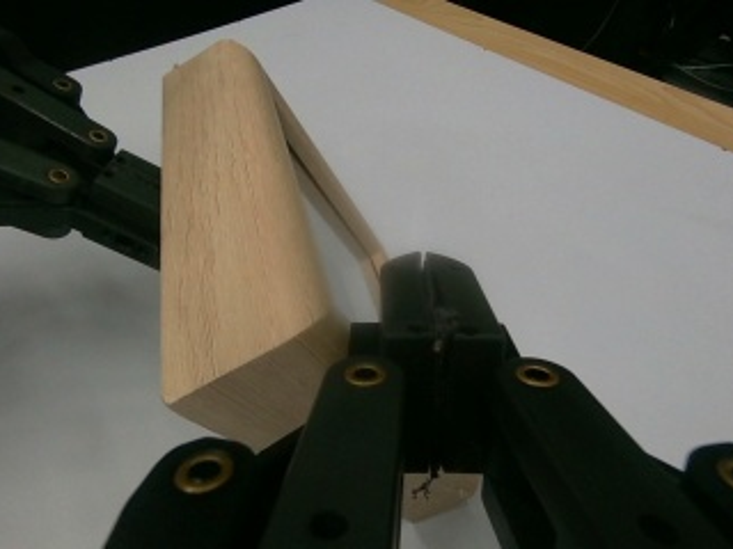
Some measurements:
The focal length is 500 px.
Q1. What's the depth to the spot at x=56, y=271?
A1. 257 mm

Q2. Roughly how much farther back than the spot at x=562, y=67 is the spot at x=633, y=30?
A2. 899 mm

Q3. Of the spot at x=159, y=451 and the spot at x=436, y=223, which one is farther from the camera?
A3. The spot at x=436, y=223

